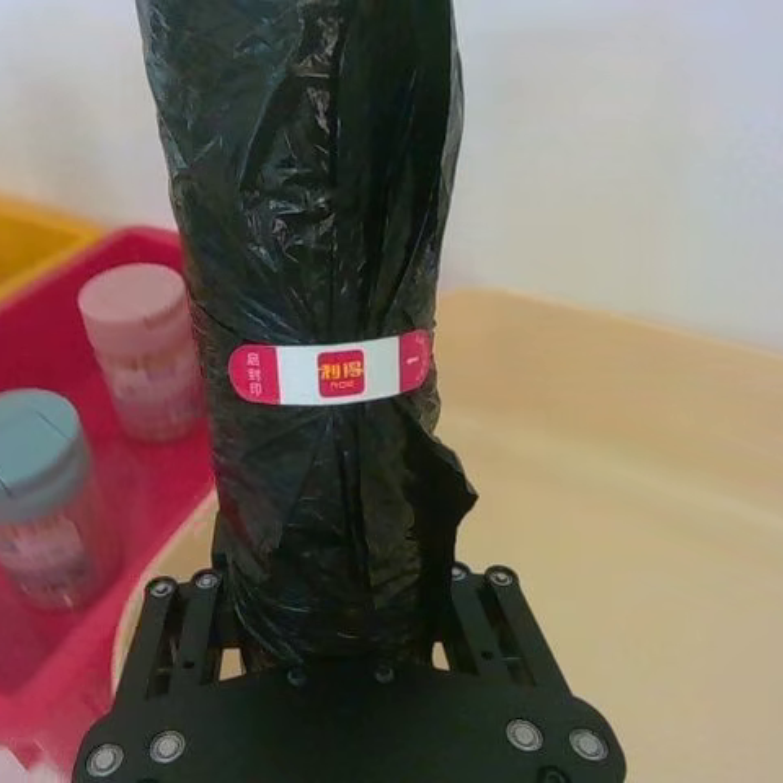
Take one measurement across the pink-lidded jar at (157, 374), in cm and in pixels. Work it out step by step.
Physical size ≈ 9.1 cm
Endpoints: (121, 266), (179, 437)
Size in the image = √((179 - 121)² + (437 - 266)²) = 181 px
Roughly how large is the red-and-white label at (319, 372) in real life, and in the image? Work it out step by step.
Physical size ≈ 3.3 cm
Endpoints: (232, 380), (431, 363)
Size in the image = √((431 - 232)² + (380 - 363)²) = 200 px
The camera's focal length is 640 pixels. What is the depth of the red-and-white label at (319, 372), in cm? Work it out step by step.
Distance = focal length · physical size / size in the image = 640 · 3.3 / 200 = 10.6 cm
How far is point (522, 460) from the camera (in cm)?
31.9
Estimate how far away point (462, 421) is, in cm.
33.6
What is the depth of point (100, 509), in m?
0.252
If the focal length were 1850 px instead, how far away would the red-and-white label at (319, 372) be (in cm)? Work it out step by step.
Distance = focal length · physical size / size in the image = 1850 · 3.3 / 200 = 30.5 cm
